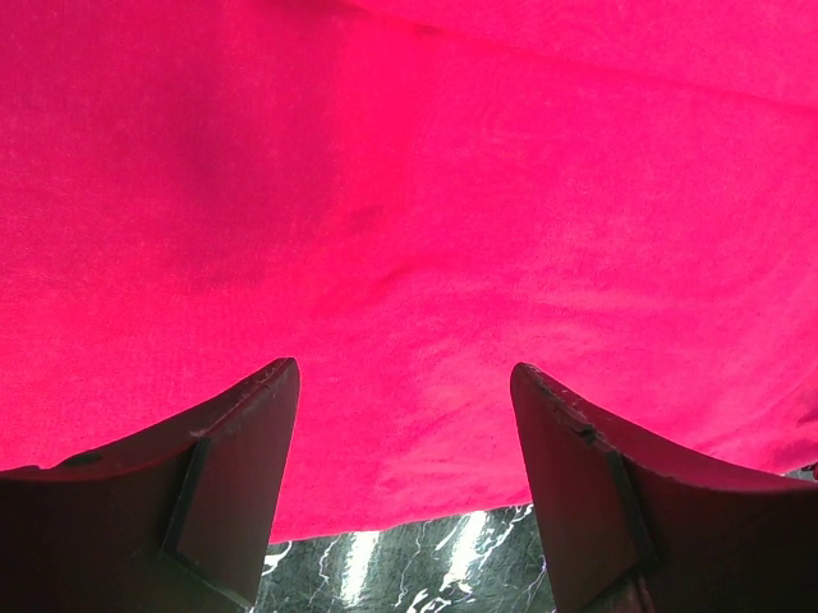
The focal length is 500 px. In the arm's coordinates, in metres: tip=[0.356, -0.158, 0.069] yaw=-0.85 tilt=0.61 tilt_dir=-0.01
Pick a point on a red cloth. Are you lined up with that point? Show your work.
Red cloth: at (413, 197)
Going straight down, the gripper lands at: (347, 307)
Error right in the image ~ 0.026 m
Error up in the image ~ 0.041 m
Image right, in the arm's axes = (cos(yaw), sin(yaw)) = (cos(-0.85), sin(-0.85)) = (0.660, -0.751)
Image up, in the arm's axes = (-sin(yaw), cos(yaw)) = (0.751, 0.660)
Move = error right * image right + error up * image up = 0.026 * (0.660, -0.751) + 0.041 * (0.751, 0.660) = (0.048, 0.008) m
Target = tip + move = (0.356, -0.158) + (0.048, 0.008) = (0.404, -0.150) m
Length of the move = sqrt(0.048**2 + 0.008**2) = 0.049 m
Lined up (within 0.02 m)? 0.049 >= 0.02, so no
